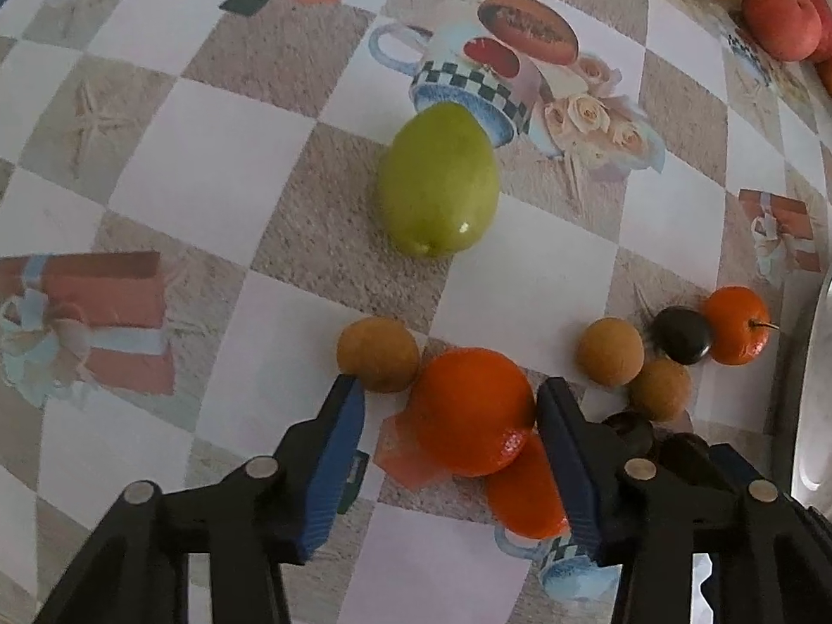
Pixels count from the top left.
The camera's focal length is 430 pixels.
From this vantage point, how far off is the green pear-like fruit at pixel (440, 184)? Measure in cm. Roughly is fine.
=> Around 12 cm
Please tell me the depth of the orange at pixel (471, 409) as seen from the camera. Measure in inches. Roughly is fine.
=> Around 5 in
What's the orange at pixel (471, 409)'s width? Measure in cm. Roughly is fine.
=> Around 4 cm
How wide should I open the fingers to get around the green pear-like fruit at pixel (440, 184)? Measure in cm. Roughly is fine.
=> Around 4 cm
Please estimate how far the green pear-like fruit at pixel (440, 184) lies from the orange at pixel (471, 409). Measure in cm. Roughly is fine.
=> Around 6 cm
